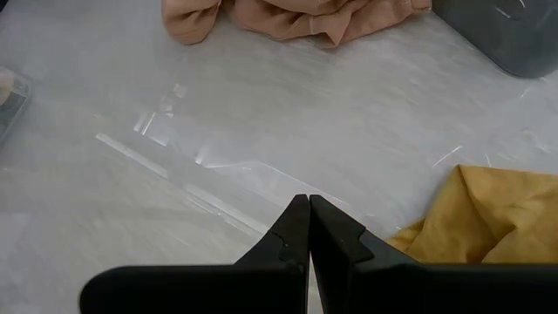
Measure the surface at (404, 132) to the yellow cloth seen at (488, 214), straight line. Report lengths in millimeters. Leave out the unit. 89
Depth to the surface at (520, 223), please. Report lengths in millimeters. Leave out the unit. 167
What's the camera's distance to the yellow cloth seen at (488, 214)? Report lengths in millimeters. Leave out the unit. 182
I need the depth offset of the surface at (74, 194) relative to the surface at (404, 132), please. Report lengths in millimeters. Leave out the unit. 89
Looking at this photo, what's the depth of the surface at (43, 132)? Report lengths in millimeters. Leave out the unit. 374
What's the range from the camera to the surface at (217, 221)? Report lengths in millimeters. Leave out the unit. 272
Camera-wise, the surface at (231, 203) or the surface at (118, 40), which is closer? surface at (231, 203)
what is distance between the surface at (43, 132) and the surface at (217, 221)
Report lengths in millimeters. Leave out the unit. 293
